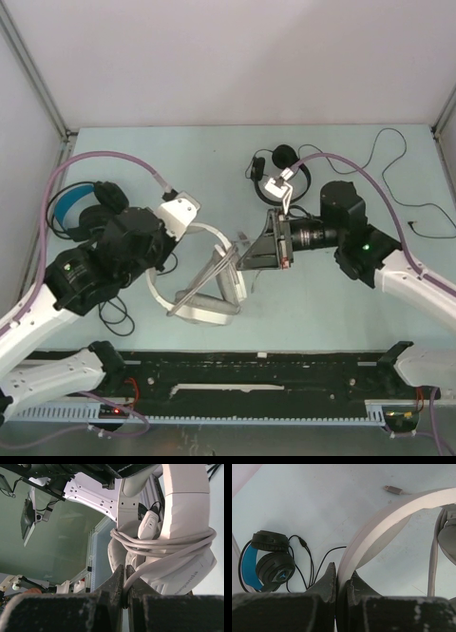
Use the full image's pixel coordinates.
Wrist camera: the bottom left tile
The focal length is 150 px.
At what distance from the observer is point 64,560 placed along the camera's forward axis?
1783 mm

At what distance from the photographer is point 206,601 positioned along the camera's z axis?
0.102 feet

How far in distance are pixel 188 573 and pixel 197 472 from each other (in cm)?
9.4

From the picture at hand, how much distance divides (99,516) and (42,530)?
0.70 meters

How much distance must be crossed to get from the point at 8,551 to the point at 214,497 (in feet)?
5.84

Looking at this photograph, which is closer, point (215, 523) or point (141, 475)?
point (141, 475)

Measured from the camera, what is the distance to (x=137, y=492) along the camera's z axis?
0.820 feet

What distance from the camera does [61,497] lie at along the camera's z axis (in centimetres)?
49.4

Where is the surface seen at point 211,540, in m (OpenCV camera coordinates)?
(0.091, -0.007, 0.129)

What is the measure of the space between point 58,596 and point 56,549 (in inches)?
66.88

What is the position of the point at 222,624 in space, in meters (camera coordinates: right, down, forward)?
(0.022, 0.015, 0.028)

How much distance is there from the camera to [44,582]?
2.08m

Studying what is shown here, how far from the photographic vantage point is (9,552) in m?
1.60

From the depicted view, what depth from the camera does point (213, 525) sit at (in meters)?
0.36

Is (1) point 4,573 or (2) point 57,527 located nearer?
(2) point 57,527

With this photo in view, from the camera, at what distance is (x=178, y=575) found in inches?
5.77
